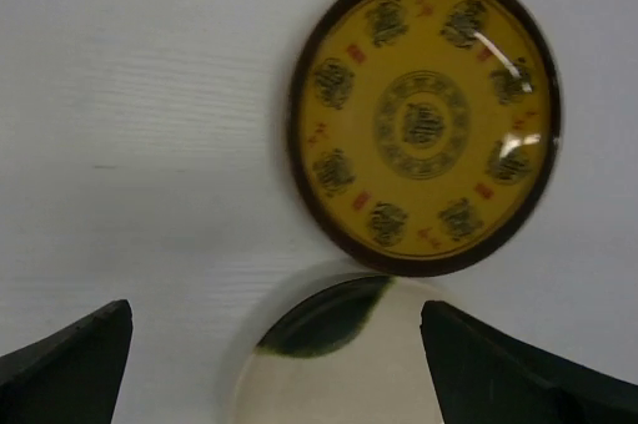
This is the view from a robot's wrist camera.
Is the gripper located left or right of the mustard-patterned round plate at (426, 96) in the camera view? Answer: left
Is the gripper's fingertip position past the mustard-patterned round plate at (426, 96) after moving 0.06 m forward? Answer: no
